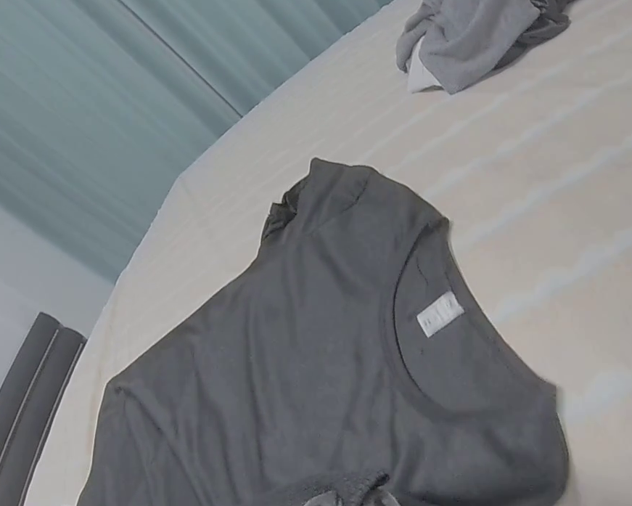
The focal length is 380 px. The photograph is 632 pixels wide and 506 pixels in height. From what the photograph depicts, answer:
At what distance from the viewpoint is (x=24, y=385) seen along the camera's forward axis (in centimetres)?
177.6

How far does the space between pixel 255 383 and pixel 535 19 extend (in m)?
0.516

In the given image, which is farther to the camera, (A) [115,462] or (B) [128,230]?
(B) [128,230]

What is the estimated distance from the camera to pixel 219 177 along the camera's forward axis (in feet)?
3.337

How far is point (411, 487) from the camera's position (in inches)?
7.02

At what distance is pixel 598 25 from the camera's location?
0.329 meters

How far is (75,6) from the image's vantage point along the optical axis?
137.8 cm

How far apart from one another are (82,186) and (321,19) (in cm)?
158.3

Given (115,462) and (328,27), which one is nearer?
(115,462)

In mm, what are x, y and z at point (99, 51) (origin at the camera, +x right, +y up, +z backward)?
(-1003, 949, -1525)

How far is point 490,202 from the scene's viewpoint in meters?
0.288

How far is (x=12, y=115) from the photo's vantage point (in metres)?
1.674

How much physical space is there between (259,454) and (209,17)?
169.5 cm

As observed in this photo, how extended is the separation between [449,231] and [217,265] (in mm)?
407

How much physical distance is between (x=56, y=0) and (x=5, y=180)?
3.708ft

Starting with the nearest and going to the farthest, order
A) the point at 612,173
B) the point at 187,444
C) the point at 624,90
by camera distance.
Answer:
1. the point at 612,173
2. the point at 624,90
3. the point at 187,444

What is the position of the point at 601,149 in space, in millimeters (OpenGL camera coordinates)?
(214, 84, -238)

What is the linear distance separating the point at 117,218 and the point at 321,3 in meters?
1.640

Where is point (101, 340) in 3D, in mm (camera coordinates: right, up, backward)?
(-564, -217, -893)

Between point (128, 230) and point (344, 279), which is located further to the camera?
point (128, 230)

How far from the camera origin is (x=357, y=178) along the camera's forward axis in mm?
430

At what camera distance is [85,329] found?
2.260 metres

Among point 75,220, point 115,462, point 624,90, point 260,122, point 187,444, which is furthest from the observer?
point 75,220
